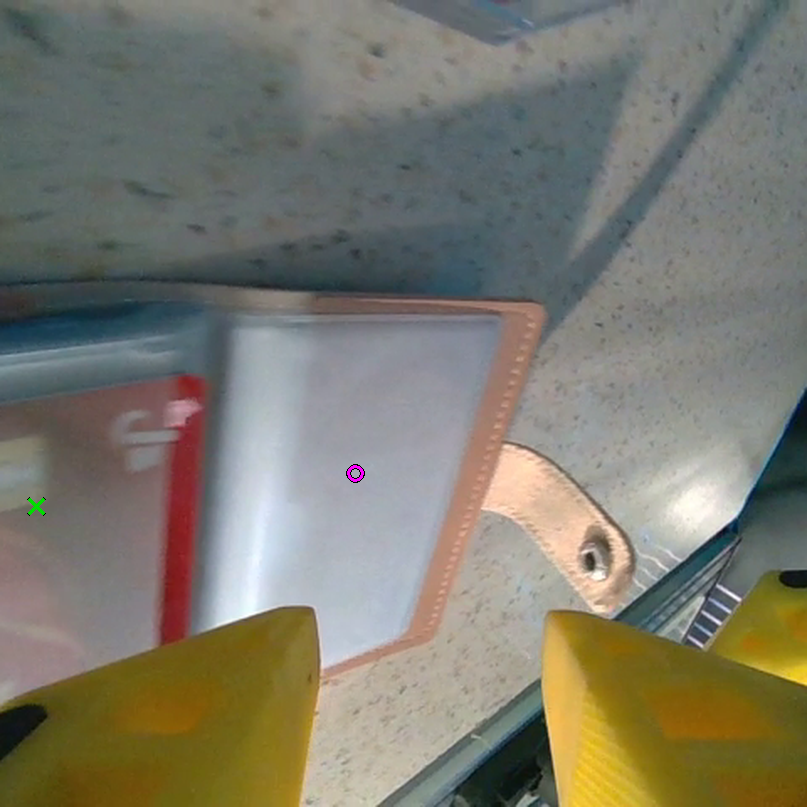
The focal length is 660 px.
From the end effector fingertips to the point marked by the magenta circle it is 0.052 metres.
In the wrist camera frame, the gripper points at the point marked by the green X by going up.
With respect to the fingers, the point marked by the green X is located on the left.
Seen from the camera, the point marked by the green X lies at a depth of 0.089 metres.
